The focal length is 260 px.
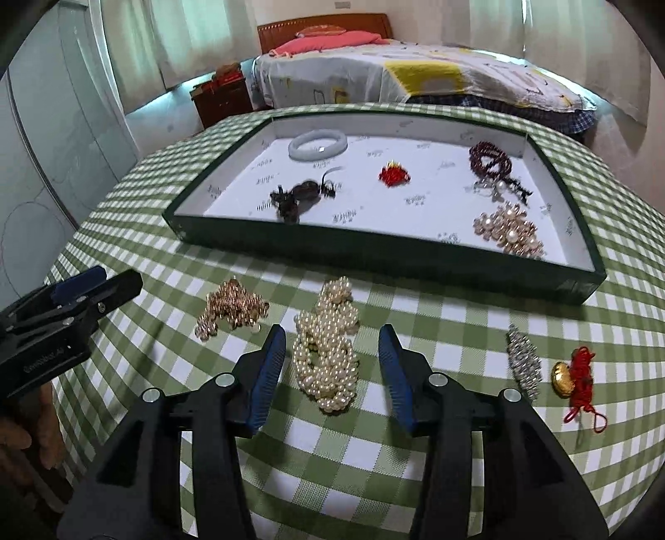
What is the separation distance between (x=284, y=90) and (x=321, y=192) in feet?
4.199

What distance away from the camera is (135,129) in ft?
5.334

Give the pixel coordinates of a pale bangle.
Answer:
(318, 144)

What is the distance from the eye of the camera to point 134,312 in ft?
0.540

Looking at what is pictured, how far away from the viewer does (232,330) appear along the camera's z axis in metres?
0.145

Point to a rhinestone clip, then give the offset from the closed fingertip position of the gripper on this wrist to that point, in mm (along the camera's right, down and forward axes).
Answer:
(525, 362), offset (100, 13, -29)

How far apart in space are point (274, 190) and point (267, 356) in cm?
17.7

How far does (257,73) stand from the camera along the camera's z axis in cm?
155.6

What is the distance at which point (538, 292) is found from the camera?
119mm

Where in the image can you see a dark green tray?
(374, 254)

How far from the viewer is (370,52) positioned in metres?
0.624

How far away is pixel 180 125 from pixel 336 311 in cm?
264.0

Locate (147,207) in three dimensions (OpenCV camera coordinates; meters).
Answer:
(-0.253, -0.082, 0.276)

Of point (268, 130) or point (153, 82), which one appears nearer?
point (268, 130)

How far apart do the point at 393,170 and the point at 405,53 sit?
2.400 ft

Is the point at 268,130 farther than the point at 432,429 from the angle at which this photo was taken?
Yes

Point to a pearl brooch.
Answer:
(509, 231)

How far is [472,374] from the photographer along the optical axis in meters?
0.108

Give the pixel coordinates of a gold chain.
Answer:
(233, 312)

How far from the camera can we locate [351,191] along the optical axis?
21.1cm

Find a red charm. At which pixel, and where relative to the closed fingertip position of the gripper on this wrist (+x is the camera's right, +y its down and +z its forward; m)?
[394, 175], offset (0.052, -0.117, 0.078)

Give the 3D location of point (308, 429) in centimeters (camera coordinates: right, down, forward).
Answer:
(-1.2, 7.7, 10.5)

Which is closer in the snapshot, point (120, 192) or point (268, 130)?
point (268, 130)
